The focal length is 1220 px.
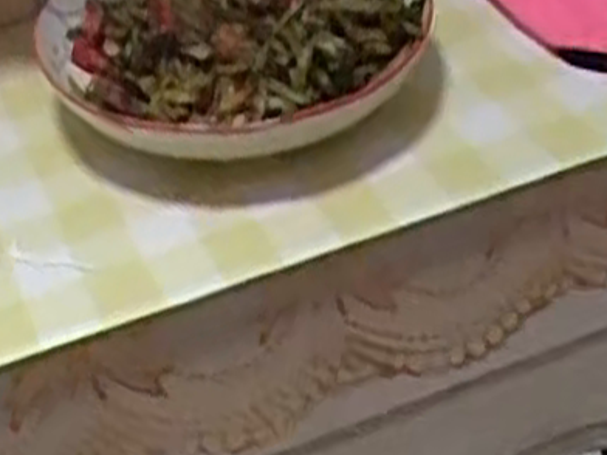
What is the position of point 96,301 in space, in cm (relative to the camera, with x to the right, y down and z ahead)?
(-9.3, 3.3, 54.4)

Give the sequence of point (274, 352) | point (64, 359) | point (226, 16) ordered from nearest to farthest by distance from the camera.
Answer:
point (64, 359), point (274, 352), point (226, 16)

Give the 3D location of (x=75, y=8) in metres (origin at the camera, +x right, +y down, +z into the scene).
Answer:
(-0.127, -0.122, 0.675)

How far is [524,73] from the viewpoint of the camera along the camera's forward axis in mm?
711

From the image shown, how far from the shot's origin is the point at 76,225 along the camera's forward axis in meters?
0.59

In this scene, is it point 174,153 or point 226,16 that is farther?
point 226,16

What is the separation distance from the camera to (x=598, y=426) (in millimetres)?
819

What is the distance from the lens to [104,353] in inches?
21.59

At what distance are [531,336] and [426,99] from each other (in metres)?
0.18

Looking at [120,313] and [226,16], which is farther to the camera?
[226,16]

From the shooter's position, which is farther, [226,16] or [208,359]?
[226,16]

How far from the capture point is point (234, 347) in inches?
23.10

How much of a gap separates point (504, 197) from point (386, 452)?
20.9cm

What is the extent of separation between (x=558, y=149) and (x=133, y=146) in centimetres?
21.5

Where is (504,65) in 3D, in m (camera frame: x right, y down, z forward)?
(0.117, -0.094, 0.720)

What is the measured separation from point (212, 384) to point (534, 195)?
0.610 feet

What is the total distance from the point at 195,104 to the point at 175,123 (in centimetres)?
1.7

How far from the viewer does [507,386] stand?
75.3cm

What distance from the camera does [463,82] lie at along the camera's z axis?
2.117ft

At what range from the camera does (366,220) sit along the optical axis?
24.46 inches

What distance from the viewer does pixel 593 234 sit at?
2.129 feet

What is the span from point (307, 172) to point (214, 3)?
13.9cm

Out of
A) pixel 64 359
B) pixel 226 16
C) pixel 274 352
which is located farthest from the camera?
pixel 226 16
